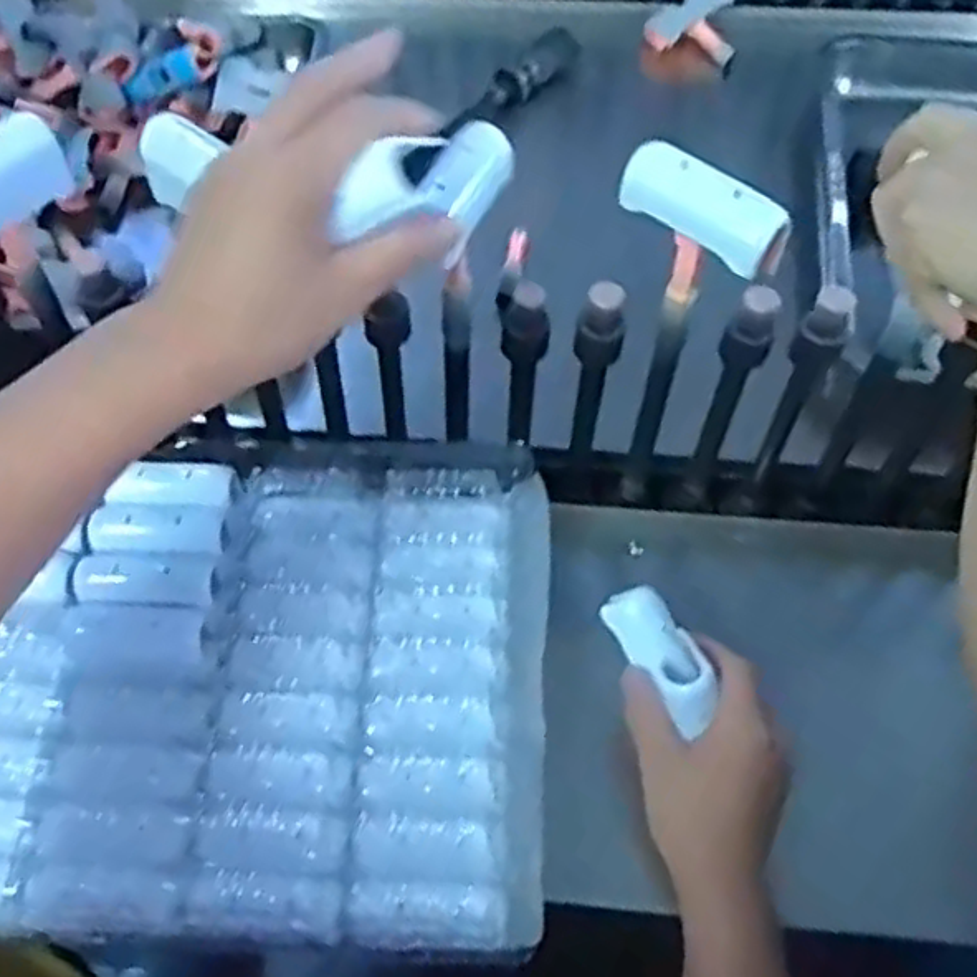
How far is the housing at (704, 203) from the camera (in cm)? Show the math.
Endpoints: (627, 161), (781, 254)
Real span: about 8.0 cm
Span in the image = sqrt((781 - 627)^2 + (254 - 161)^2) = 180 px
Focal length: about 990 px
Distance from the camera = focal length * real span / span in the image = 990 * 8.0 / 180 = 44.0 cm
